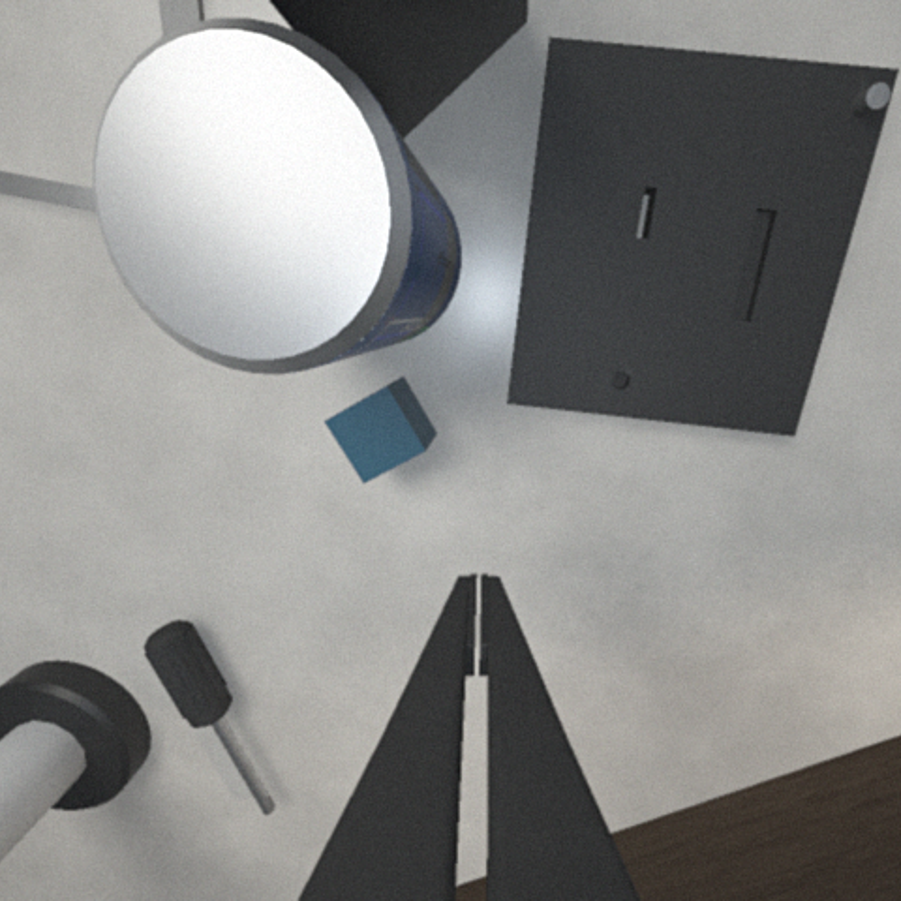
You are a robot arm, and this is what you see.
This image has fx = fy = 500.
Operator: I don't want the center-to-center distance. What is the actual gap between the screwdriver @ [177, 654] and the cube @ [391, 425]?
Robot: 0.138 meters
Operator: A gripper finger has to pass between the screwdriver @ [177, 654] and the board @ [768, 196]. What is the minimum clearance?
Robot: 0.204 meters
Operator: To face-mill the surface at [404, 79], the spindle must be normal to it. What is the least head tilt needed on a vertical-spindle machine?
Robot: 90 deg
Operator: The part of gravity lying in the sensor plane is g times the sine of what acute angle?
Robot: 18 deg
